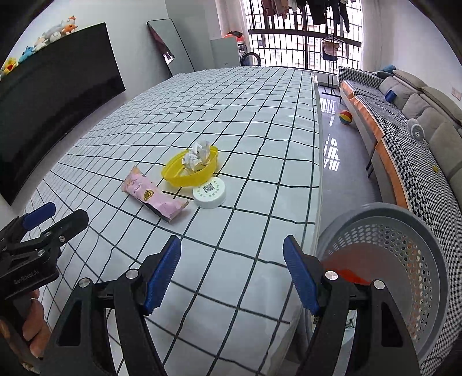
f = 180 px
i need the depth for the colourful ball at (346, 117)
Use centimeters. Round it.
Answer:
around 158 centimeters
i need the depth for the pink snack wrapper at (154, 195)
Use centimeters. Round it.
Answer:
around 18 centimeters
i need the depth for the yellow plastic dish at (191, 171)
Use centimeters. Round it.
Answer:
around 20 centimeters
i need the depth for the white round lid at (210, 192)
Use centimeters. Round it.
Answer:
around 19 centimeters
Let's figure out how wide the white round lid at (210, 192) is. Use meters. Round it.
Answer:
around 0.04 meters
